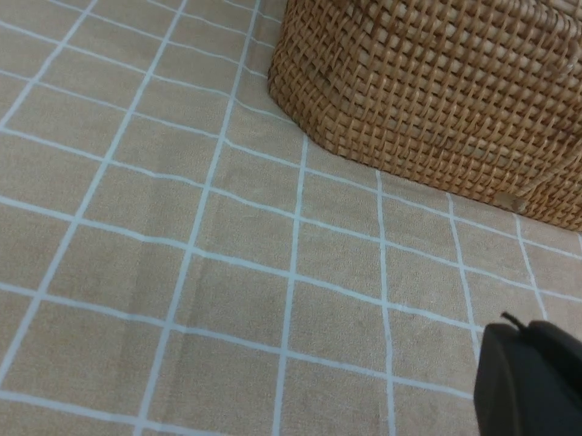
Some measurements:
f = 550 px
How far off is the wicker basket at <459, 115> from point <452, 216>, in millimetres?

I'd say 70 millimetres.

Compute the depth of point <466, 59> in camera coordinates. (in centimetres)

Depth: 26.1 centimetres.

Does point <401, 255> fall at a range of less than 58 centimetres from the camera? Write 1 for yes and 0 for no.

1

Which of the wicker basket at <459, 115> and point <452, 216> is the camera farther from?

I think point <452, 216>.

